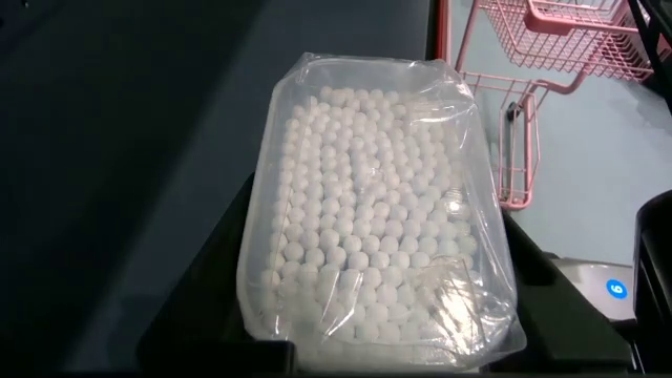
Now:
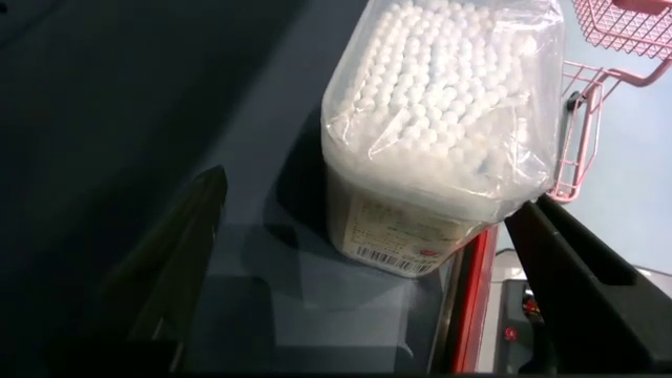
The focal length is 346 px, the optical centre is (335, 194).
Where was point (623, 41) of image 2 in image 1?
[542, 59]
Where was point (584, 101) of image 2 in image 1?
[521, 110]
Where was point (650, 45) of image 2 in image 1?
[565, 61]
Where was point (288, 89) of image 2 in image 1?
[203, 172]
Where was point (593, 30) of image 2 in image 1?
[515, 52]
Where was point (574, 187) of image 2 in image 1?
[526, 192]
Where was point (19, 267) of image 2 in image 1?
out of view
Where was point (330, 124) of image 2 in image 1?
moved
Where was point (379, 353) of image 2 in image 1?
out of view
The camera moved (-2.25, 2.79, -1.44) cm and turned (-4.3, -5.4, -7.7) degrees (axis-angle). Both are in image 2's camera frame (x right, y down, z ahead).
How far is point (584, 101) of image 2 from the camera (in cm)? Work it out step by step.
In image 1: (521, 110)
Lens distortion: small
Without the rotation = (521, 110) rotated by (4.3, 5.4, 7.7) degrees = (582, 106)
Disparity in y = 106 - 101 = 5 px, too small to triangulate
Estimated depth ≈ 121.8 cm
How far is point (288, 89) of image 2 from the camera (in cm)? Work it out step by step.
In image 1: (203, 172)
Lens distortion: small
Without the rotation = (203, 172) rotated by (4.3, 5.4, 7.7) degrees = (244, 132)
Disparity in x = 244 - 288 = -44 px
Pixels from centre = 244 - 335 = -91 px
Depth = (focal length * move right - pixels from centre * move ahead) / disparity = (346 * (-2.25) - (-91) * (-1.44)) / (-44) = (-778.5 - 131.04) / (-44) = -909.54 / (-44) = 20.7 cm
